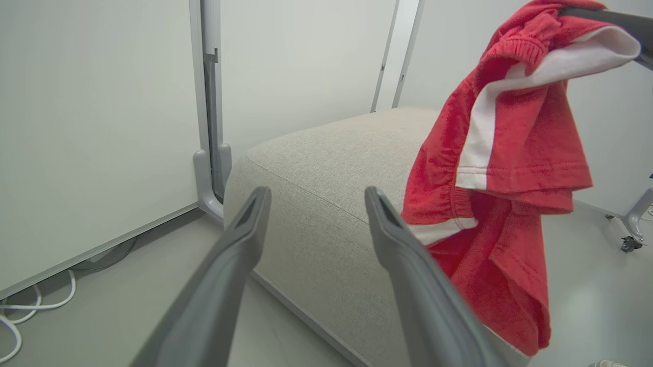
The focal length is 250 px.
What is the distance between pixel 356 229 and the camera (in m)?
0.34

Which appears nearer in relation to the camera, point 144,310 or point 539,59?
point 539,59

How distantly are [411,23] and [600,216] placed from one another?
4.449 feet

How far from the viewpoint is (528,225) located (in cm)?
18.9

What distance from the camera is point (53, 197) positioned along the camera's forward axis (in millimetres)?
442

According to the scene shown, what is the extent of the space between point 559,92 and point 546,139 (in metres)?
0.04

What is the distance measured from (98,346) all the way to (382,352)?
521mm

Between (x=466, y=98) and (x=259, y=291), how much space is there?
586mm

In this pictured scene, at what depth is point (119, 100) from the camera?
0.48 m

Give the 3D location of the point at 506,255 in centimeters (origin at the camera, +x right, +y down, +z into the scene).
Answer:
(13.9, 6.1, 19.1)

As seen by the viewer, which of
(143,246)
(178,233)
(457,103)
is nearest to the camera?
(457,103)

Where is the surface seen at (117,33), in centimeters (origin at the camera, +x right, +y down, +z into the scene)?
(-39.1, -26.6, 43.6)

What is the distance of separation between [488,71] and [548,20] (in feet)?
0.15

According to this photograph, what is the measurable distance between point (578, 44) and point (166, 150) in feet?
2.35

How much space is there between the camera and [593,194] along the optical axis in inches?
44.00

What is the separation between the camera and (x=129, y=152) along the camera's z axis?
0.53m

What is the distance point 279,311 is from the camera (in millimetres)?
556

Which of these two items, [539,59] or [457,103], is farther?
[457,103]

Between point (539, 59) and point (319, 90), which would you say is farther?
point (319, 90)

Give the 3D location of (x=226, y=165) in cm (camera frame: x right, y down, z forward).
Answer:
(-31.4, -3.6, 76.6)

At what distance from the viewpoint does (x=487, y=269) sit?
21.7 cm

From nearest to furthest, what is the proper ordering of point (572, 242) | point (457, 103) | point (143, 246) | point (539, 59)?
point (539, 59)
point (457, 103)
point (143, 246)
point (572, 242)

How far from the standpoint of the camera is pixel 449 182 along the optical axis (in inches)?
8.90
